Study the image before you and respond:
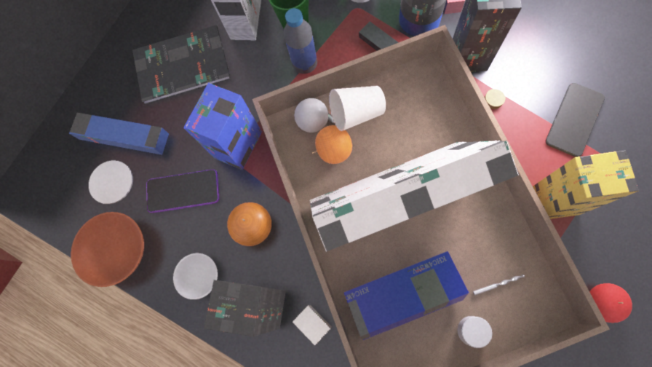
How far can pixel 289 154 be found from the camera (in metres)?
0.89

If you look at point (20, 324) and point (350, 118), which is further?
point (20, 324)

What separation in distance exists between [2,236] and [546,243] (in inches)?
76.29

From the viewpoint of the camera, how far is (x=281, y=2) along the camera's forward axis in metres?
0.94

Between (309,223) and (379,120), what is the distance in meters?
0.25

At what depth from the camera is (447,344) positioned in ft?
2.53

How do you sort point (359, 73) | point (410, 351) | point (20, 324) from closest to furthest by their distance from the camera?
point (410, 351) → point (359, 73) → point (20, 324)

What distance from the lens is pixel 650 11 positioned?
0.91 m

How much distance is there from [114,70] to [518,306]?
95.2cm

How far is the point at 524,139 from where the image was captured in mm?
859

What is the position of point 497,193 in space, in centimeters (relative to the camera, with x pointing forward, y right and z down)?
(83.3, 32.4, 1.9)

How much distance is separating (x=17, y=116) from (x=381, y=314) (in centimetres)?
81.6

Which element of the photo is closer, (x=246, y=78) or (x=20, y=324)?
(x=246, y=78)

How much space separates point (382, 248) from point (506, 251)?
224mm

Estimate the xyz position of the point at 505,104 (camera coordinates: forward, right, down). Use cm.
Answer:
(88.1, 35.9, -15.8)

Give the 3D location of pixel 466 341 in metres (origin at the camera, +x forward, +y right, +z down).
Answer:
(0.735, 0.235, 0.263)

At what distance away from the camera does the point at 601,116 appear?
85.9 centimetres

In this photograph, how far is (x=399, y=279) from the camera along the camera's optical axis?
738 mm

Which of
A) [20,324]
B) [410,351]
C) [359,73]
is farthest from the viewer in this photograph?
[20,324]

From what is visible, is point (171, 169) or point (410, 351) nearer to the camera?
point (410, 351)

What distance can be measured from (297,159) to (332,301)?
0.29m

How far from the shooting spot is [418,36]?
85.2 centimetres

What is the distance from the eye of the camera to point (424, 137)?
0.87 metres
